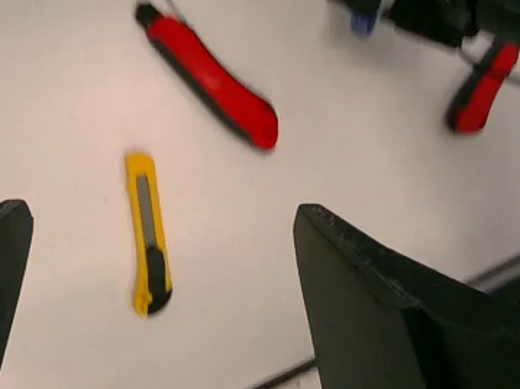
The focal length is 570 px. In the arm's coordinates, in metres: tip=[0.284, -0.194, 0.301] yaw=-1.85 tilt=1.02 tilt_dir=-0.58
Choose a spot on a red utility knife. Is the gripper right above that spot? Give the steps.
Red utility knife: at (248, 114)
Spot straight below the gripper: (3, 196)
Offset right in the image ~ 0.186 m
Offset up in the image ~ 0.066 m
Image right, in the arm's axes = (cos(yaw), sin(yaw)) = (cos(-1.85), sin(-1.85)) = (-0.276, -0.961)
Image up, in the arm's axes = (-sin(yaw), cos(yaw)) = (0.961, -0.276)
Move = offset right * image right + offset up * image up = 0.186 * (-0.276, -0.961) + 0.066 * (0.961, -0.276) = (0.012, -0.197) m
Target = tip + move = (0.284, -0.194) + (0.012, -0.197) = (0.296, -0.391) m
Length of the move = sqrt(0.012**2 + (-0.197)**2) = 0.197 m
Lined up (within 0.02 m)? 0.197 >= 0.02, so no
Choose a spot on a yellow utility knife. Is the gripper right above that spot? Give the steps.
Yellow utility knife: at (154, 278)
Spot straight below the gripper: (3, 196)
Offset right in the image ~ 0.113 m
Offset up in the image ~ -0.062 m
Image right, in the arm's axes = (cos(yaw), sin(yaw)) = (cos(-1.85), sin(-1.85)) = (-0.276, -0.961)
Image up, in the arm's axes = (-sin(yaw), cos(yaw)) = (0.961, -0.276)
Move = offset right * image right + offset up * image up = 0.113 * (-0.276, -0.961) + (-0.062) * (0.961, -0.276) = (-0.091, -0.091) m
Target = tip + move = (0.284, -0.194) + (-0.091, -0.091) = (0.193, -0.285) m
Length of the move = sqrt((-0.091)**2 + (-0.091)**2) = 0.129 m
Lined up (within 0.02 m)? 0.129 >= 0.02, so no
